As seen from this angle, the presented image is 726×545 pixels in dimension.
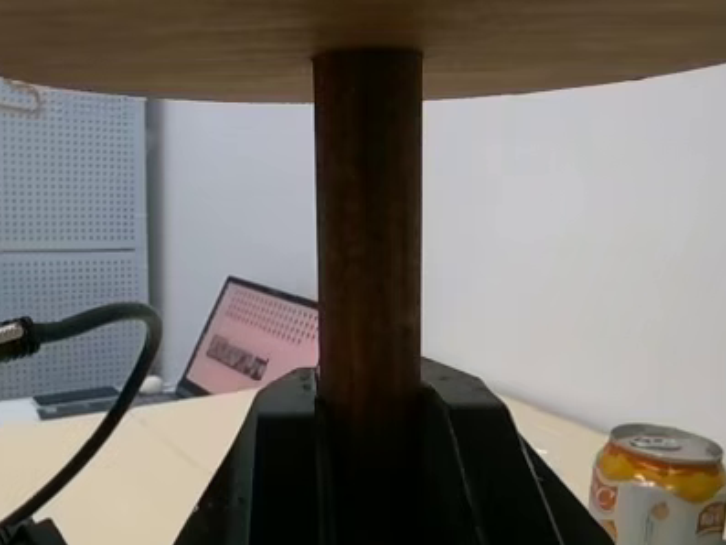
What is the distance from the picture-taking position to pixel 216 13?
0.214 feet

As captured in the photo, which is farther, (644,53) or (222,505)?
(644,53)

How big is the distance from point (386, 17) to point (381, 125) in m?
0.01

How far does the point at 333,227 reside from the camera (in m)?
0.08

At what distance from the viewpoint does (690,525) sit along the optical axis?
361mm

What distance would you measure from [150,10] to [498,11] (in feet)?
0.10

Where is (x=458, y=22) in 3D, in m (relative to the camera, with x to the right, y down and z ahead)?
(0.009, -0.023, 0.070)

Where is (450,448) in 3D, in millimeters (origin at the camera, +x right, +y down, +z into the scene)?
(9, 17, 72)

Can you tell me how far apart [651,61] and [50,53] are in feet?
0.23

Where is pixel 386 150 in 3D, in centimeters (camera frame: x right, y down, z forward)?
(0.2, -1.3, 7.8)

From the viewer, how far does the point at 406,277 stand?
80 millimetres

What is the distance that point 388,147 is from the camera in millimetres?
78

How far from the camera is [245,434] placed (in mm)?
74

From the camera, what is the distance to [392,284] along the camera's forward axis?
0.08 metres

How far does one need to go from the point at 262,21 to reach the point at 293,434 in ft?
0.13

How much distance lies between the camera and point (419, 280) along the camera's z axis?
0.269 ft

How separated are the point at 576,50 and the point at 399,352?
38 mm

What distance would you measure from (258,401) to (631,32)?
0.180 feet

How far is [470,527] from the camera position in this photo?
0.209 feet
